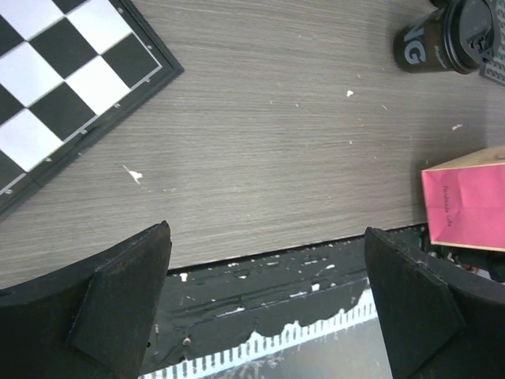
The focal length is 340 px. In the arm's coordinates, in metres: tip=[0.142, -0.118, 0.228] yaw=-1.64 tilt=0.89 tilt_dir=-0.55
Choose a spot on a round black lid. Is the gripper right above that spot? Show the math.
Round black lid: at (475, 28)
Spot straight below the gripper: (160, 187)
Error right in the picture ≈ 0.333 m
Error up in the picture ≈ 0.178 m
Picture right, in the arm's axes = (cos(yaw), sin(yaw)) = (cos(-1.64), sin(-1.64)) = (-0.069, -0.998)
Picture up, in the arm's axes = (-sin(yaw), cos(yaw)) = (0.998, -0.069)
Move = error right · picture right + error up · picture up = 0.333 · (-0.069, -0.998) + 0.178 · (0.998, -0.069) = (0.155, -0.345) m
Goal = tip + move = (0.142, -0.118) + (0.155, -0.345) = (0.297, -0.463) m
Distance to move = √(0.155² + (-0.345)²) = 0.378 m
Lined up (within 0.02 m)? 0.378 ≥ 0.02, so no
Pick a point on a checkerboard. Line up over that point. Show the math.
Checkerboard: at (52, 65)
Spot straight below the gripper: (160, 187)
Error right in the picture ≈ -0.085 m
Error up in the picture ≈ 0.104 m
Picture right, in the arm's axes = (cos(yaw), sin(yaw)) = (cos(-1.64), sin(-1.64)) = (-0.069, -0.998)
Picture up, in the arm's axes = (-sin(yaw), cos(yaw)) = (0.998, -0.069)
Move = error right · picture right + error up · picture up = -0.085 · (-0.069, -0.998) + 0.104 · (0.998, -0.069) = (0.110, 0.078) m
Goal = tip + move = (0.142, -0.118) + (0.110, 0.078) = (0.252, -0.040) m
Distance to move = √(0.110² + 0.078²) = 0.135 m
Lined up already (within 0.02 m)? 0.135 ≥ 0.02, so no
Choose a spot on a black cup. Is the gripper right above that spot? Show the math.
Black cup: at (450, 41)
Spot straight below the gripper: (160, 187)
Error right in the picture ≈ 0.302 m
Error up in the picture ≈ 0.160 m
Picture right, in the arm's axes = (cos(yaw), sin(yaw)) = (cos(-1.64), sin(-1.64)) = (-0.069, -0.998)
Picture up, in the arm's axes = (-sin(yaw), cos(yaw)) = (0.998, -0.069)
Move = error right · picture right + error up · picture up = 0.302 · (-0.069, -0.998) + 0.160 · (0.998, -0.069) = (0.139, -0.312) m
Goal = tip + move = (0.142, -0.118) + (0.139, -0.312) = (0.281, -0.430) m
Distance to move = √(0.139² + (-0.312)²) = 0.342 m
Lined up (within 0.02 m)? 0.342 ≥ 0.02, so no
